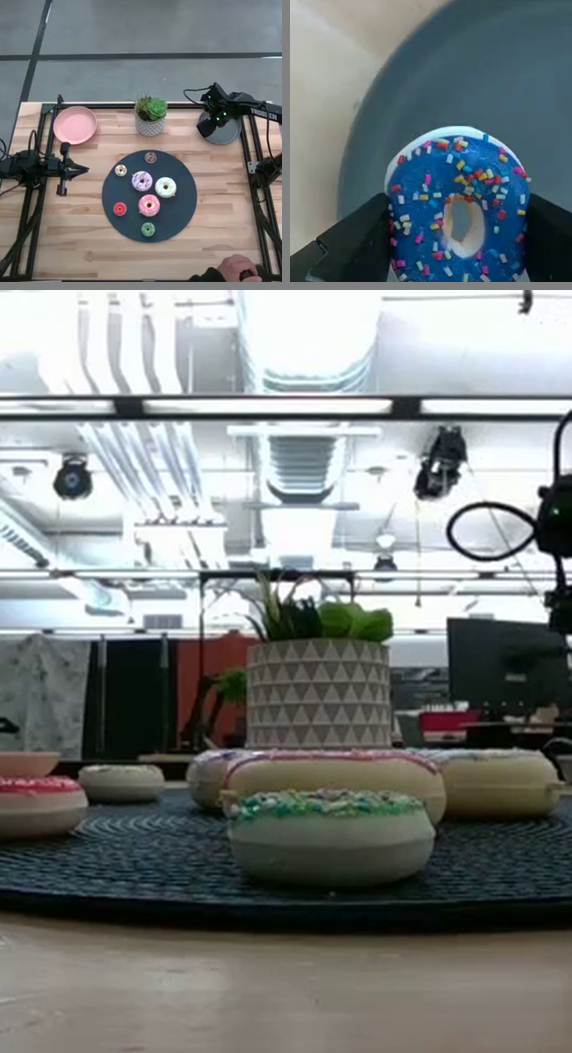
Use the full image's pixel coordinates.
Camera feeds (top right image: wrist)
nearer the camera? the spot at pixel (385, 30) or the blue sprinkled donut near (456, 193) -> The blue sprinkled donut near (456, 193).
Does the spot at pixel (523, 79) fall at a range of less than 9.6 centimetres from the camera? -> No.
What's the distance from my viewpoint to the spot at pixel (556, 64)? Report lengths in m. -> ~0.151 metres.
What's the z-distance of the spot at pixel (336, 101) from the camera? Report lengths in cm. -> ~15.5 centimetres.
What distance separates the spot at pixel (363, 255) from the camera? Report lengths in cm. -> ~7.1 centimetres.
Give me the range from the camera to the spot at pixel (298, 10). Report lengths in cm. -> ~15.1 centimetres.
